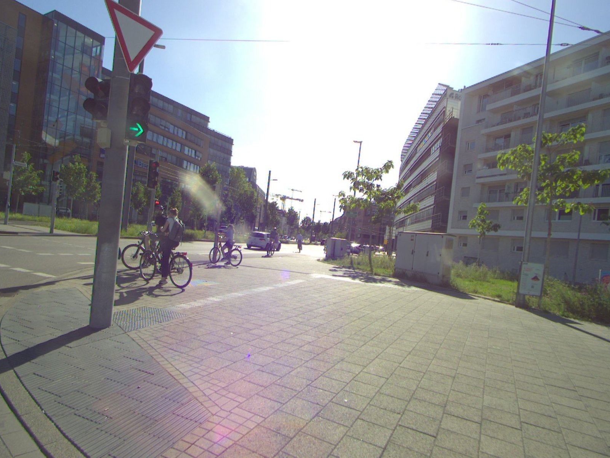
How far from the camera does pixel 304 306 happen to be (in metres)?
7.64

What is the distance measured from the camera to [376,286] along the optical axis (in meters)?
12.5

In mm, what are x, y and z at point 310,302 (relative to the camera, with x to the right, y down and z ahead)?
(105, 1528, 8054)

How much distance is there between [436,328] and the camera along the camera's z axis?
680 cm

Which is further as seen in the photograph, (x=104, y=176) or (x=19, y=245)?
(x=19, y=245)

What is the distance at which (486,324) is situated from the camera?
7677mm

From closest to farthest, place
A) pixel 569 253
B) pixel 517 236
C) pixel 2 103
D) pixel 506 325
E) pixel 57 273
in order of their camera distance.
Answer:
pixel 506 325, pixel 57 273, pixel 569 253, pixel 517 236, pixel 2 103

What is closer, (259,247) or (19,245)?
(19,245)

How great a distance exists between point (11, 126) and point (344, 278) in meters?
62.2

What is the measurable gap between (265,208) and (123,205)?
48104 mm

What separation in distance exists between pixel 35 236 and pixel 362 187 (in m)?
16.4

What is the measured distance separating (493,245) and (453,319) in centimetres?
3981

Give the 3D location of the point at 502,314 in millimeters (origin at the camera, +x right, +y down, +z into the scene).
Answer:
(4681, 1961, 9164)

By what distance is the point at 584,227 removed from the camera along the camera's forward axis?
34.6m

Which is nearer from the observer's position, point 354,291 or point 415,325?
point 415,325

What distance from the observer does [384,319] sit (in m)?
7.10

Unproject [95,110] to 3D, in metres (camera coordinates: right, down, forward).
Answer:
(-2.77, -1.51, 4.88)

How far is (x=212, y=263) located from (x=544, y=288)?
11.2m

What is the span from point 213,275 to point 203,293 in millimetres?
3359

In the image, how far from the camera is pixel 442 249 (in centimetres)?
1427

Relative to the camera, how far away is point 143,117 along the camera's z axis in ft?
15.4

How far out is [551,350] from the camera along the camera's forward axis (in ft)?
20.0

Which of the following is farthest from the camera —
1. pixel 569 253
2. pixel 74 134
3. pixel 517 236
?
pixel 74 134
